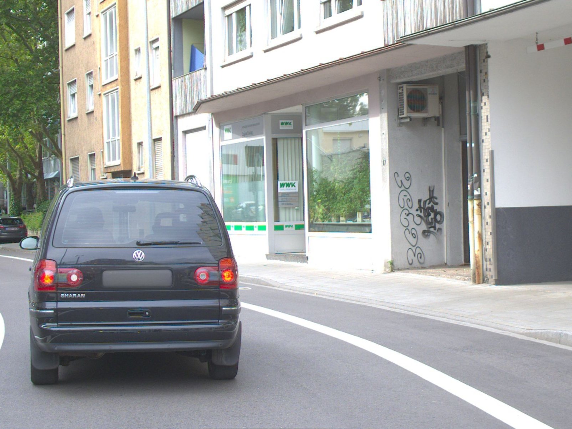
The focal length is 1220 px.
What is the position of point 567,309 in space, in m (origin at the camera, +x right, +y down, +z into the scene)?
(3.64, 1.22, 15.91)

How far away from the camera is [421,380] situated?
35.2ft

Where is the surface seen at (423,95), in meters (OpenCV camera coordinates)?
(2.50, -2.15, 22.28)

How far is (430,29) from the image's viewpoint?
69.1 ft

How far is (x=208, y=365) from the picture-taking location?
10.2m

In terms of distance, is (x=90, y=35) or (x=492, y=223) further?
(x=90, y=35)

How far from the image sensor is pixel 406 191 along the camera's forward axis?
2247 cm

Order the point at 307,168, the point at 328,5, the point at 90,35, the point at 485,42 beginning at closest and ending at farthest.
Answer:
the point at 485,42
the point at 328,5
the point at 307,168
the point at 90,35

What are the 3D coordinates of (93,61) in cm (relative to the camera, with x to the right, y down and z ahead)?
(-729, -574, 4612)

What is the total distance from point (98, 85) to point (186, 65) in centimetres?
1123

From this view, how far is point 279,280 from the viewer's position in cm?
2312

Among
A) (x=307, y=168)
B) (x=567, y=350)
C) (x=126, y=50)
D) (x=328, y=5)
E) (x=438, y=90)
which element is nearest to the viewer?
(x=567, y=350)

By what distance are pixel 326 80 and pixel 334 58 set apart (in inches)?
63.0

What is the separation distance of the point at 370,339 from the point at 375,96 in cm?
1028

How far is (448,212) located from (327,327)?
313 inches

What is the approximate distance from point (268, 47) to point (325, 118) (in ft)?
12.0

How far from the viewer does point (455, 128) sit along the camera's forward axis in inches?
899

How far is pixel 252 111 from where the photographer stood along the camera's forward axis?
2973 cm

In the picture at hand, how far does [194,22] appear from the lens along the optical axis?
34884 millimetres

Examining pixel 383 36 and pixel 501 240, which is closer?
pixel 501 240

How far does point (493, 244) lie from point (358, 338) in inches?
237

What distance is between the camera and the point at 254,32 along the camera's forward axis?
100 feet

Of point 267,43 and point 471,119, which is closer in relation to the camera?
point 471,119
